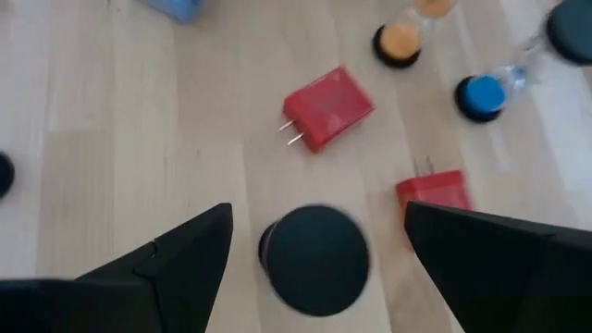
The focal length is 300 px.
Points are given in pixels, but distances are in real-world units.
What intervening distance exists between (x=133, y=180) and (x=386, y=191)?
19.4 centimetres

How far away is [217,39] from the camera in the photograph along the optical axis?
258mm

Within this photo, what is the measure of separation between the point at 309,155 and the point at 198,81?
0.11 m

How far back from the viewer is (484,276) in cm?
7.0

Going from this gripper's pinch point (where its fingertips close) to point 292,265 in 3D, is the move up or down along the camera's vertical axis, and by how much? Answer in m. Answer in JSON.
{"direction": "down", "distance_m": 0.023}

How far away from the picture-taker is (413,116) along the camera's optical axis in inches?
10.46

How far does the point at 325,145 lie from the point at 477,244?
16.7cm

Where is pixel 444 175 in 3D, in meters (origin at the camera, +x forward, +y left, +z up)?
(0.227, -0.113, -0.007)

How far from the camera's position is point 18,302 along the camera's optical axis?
35 millimetres

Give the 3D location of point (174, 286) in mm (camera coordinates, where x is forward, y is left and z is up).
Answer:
(67, 27, -27)

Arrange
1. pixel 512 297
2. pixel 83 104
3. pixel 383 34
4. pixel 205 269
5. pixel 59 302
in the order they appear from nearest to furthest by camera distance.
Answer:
pixel 59 302, pixel 512 297, pixel 205 269, pixel 83 104, pixel 383 34

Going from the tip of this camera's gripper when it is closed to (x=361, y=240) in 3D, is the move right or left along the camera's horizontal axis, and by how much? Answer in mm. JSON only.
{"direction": "right", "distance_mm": 19}

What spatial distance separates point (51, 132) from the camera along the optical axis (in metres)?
0.22

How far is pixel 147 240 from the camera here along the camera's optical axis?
0.21 m

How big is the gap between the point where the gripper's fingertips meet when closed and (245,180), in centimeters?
13.1

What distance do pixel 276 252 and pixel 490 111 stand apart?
0.799 feet

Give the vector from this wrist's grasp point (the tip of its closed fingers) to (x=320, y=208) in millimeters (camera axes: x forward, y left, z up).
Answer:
(25, -1, 0)

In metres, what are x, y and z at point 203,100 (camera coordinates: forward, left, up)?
(0.242, 0.074, 0.053)

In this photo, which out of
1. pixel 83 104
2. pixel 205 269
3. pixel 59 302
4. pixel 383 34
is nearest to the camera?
pixel 59 302

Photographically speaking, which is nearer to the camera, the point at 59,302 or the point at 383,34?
the point at 59,302

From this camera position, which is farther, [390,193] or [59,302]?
[390,193]

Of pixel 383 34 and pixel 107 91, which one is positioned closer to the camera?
pixel 107 91

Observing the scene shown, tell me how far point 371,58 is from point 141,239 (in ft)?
0.79

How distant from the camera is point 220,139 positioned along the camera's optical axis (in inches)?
9.30

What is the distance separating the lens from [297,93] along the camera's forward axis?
0.23 m

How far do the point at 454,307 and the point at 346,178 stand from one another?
163 mm

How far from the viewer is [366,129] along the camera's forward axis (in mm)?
256
